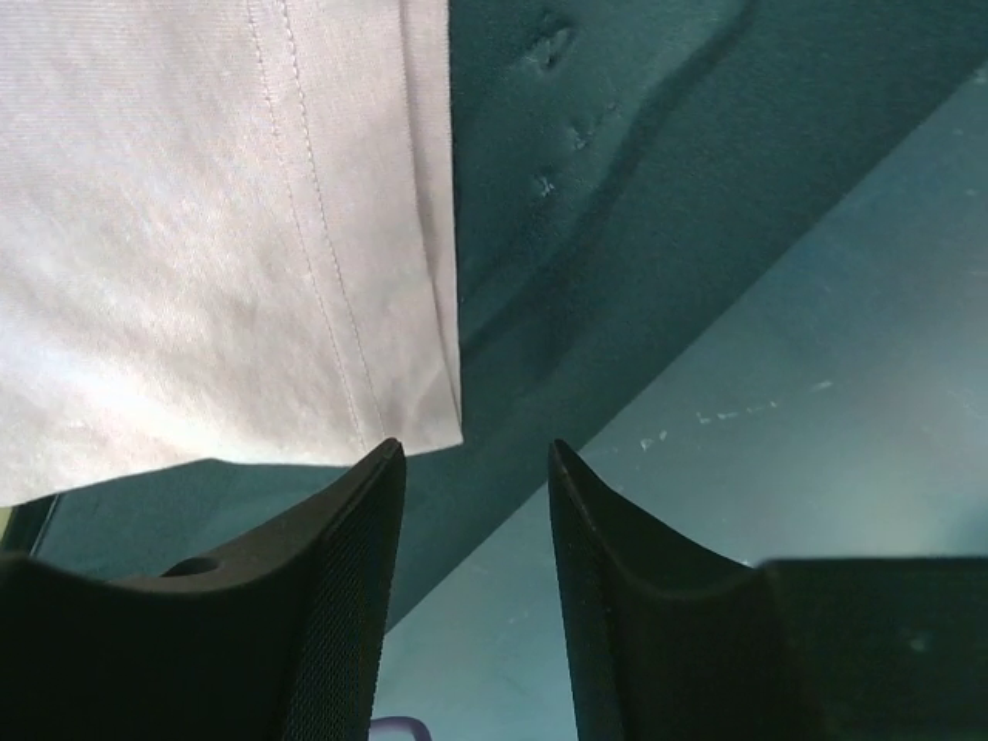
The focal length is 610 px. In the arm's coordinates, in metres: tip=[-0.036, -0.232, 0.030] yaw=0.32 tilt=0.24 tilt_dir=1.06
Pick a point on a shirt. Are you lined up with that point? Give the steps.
Shirt: pixel (433, 402)
Spot straight below the gripper: (462, 405)
Offset right in the image ≈ -0.008 m
Offset up in the image ≈ 0.003 m
Image right, in the arm's axes = (cos(yaw), sin(yaw)) = (cos(0.32), sin(0.32)) = (0.949, 0.315)
Image up, in the arm's axes = (-sin(yaw), cos(yaw)) = (-0.315, 0.949)
Move = offset right · image right + offset up · image up = -0.008 · (0.949, 0.315) + 0.003 · (-0.315, 0.949) = (-0.009, 0.000) m
Goal = tip + move = (-0.036, -0.232) + (-0.009, 0.000) = (-0.045, -0.232) m
Distance to move = √((-0.009)² + 0.000²) = 0.009 m
Lined up (within 0.02 m)? 0.009 < 0.02, so yes
